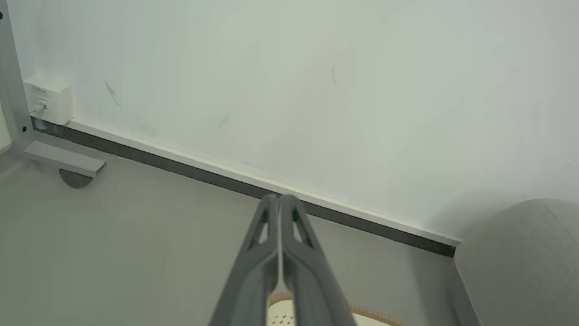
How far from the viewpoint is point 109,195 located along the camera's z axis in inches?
25.41

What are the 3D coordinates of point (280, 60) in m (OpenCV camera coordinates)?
(-0.018, -0.207, 0.605)

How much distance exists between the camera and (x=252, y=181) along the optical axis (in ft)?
2.48

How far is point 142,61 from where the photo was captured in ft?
2.04

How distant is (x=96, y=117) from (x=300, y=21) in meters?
0.54

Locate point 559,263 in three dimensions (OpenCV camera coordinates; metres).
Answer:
(0.440, 0.163, 0.475)

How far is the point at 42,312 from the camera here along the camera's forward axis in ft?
1.40

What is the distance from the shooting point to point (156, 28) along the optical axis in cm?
58.6

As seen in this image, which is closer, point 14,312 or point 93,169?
point 14,312

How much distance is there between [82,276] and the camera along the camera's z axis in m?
0.49

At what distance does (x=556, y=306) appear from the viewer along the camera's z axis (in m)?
0.45

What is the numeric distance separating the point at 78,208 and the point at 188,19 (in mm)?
456

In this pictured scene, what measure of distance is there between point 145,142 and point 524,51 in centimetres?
82.8

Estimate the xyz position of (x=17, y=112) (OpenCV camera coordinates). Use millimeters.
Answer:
(-534, -100, 537)

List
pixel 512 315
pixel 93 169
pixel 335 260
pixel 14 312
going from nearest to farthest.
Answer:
pixel 14 312
pixel 512 315
pixel 93 169
pixel 335 260

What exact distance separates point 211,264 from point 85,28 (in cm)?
56.0

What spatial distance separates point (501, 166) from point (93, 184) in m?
0.95

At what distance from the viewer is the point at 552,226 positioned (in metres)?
0.53

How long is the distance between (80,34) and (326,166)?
24.26 inches

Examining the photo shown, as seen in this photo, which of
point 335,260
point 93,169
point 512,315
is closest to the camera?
point 512,315

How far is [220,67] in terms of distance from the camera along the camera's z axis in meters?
0.62

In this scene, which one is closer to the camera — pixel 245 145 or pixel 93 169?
pixel 93 169
